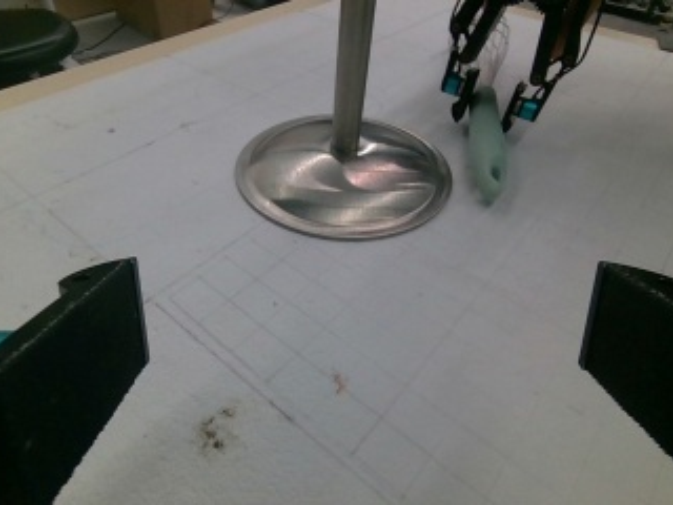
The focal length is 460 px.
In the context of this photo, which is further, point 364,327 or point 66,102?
point 66,102

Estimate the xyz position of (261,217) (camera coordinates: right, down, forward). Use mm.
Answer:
(-46, -21, 279)

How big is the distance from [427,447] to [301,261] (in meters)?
0.116

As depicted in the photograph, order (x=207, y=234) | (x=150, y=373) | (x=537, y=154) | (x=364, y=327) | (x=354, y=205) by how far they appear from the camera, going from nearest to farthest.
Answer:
(x=150, y=373) < (x=364, y=327) < (x=207, y=234) < (x=354, y=205) < (x=537, y=154)

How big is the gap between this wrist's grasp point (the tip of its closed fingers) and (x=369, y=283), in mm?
134

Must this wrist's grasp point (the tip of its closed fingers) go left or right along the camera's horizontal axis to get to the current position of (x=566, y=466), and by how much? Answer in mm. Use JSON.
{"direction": "right", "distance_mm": 83}

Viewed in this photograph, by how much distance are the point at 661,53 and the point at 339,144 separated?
0.469 metres

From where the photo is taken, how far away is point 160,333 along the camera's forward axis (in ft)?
0.686

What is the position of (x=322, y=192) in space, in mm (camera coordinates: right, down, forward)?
(-9, -39, 294)

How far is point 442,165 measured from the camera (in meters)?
0.329

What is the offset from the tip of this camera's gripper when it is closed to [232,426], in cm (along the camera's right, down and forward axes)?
(-4.7, 6.3, 6.6)

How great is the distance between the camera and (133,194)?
0.287m

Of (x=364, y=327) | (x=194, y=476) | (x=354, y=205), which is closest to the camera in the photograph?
(x=194, y=476)

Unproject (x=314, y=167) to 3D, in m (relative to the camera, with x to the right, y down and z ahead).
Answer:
(-0.015, -0.058, 0.312)

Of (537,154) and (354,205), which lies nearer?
(354,205)

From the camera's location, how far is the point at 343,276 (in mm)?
248

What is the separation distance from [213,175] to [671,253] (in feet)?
0.967

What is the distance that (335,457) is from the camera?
0.569 ft

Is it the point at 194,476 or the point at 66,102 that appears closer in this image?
the point at 194,476

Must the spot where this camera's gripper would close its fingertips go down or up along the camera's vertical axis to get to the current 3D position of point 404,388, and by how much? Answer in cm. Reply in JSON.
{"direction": "down", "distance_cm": 5.2}

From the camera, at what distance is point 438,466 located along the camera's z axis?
174mm

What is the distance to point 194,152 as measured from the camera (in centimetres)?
32.8

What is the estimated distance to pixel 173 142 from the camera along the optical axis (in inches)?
13.26

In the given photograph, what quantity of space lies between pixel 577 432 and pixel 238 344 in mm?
148

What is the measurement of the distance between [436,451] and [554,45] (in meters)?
0.276

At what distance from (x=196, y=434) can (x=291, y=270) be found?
3.94 inches

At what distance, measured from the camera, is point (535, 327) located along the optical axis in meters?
0.231
